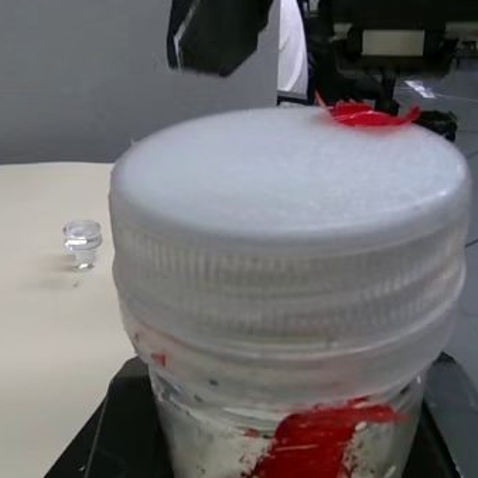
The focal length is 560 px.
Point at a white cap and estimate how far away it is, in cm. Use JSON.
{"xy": [334, 280], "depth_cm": 5.2}
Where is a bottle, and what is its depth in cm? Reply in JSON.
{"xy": [277, 323], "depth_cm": 5.3}
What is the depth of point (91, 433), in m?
0.066
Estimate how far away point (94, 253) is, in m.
0.437
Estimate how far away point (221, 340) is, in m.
0.055
